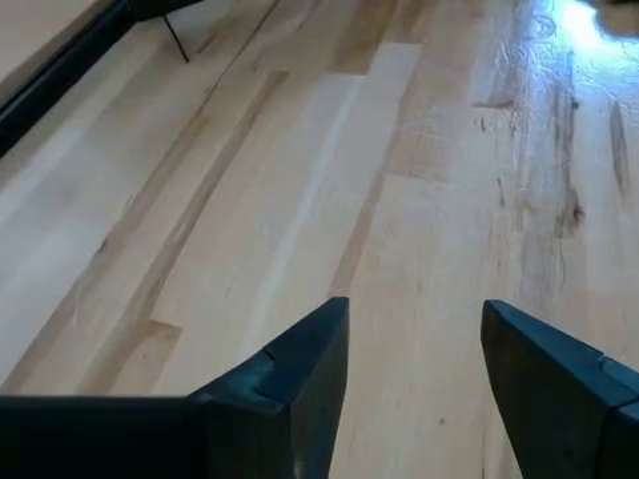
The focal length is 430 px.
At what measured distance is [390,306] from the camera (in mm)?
243

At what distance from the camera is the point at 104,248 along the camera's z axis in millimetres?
305

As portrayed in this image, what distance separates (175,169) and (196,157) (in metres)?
0.02

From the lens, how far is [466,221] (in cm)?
26.7

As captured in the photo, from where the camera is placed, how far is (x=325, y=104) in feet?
1.17

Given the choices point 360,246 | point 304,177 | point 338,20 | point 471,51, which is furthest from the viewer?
point 338,20

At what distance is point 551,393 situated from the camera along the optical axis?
6.6 cm

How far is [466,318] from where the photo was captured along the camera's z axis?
231mm

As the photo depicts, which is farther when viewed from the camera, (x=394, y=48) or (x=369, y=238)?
(x=394, y=48)

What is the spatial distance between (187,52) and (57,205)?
0.20 m

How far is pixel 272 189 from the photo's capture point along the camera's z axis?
0.31 meters

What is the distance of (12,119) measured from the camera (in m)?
0.40

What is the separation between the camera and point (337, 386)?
91 mm

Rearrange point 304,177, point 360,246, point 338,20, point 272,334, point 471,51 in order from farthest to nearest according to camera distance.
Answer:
point 338,20 > point 471,51 > point 304,177 > point 360,246 > point 272,334

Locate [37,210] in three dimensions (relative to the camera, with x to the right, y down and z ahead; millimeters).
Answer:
(-205, -21, 337)

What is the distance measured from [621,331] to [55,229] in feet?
1.20

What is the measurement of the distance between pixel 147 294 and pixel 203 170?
0.10 metres

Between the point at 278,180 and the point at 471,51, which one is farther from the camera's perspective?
the point at 471,51

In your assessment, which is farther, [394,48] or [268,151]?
[394,48]

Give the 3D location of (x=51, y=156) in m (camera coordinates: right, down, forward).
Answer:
(-0.217, -0.068, 0.373)

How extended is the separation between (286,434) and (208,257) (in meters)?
0.24

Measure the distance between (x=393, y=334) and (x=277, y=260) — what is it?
8.8 cm

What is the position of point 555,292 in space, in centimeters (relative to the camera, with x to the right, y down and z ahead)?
(13.3, 3.0, 23.0)
